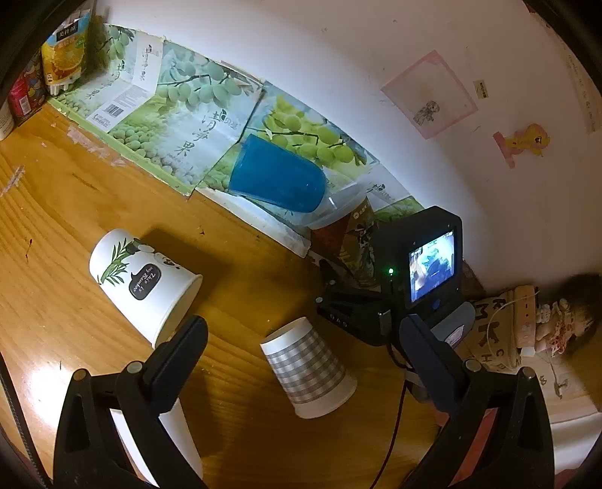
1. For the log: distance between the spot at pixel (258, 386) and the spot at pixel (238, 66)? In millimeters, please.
334
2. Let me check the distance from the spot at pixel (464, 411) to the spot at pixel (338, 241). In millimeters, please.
207
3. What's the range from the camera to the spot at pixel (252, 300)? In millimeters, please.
230
